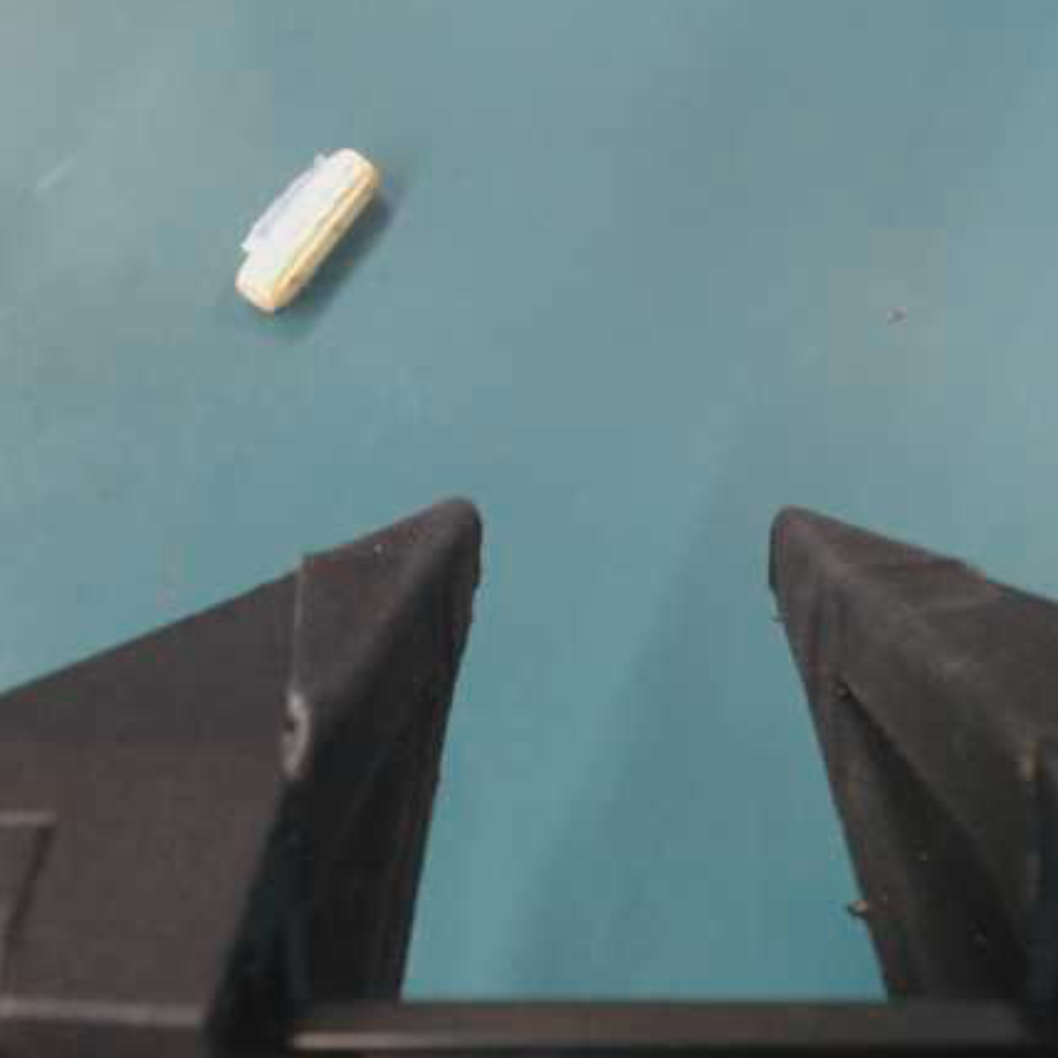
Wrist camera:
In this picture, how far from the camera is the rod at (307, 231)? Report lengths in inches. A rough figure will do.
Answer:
That's 8 inches.
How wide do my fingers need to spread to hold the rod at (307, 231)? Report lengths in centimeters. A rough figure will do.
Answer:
Maybe 1 centimeter.
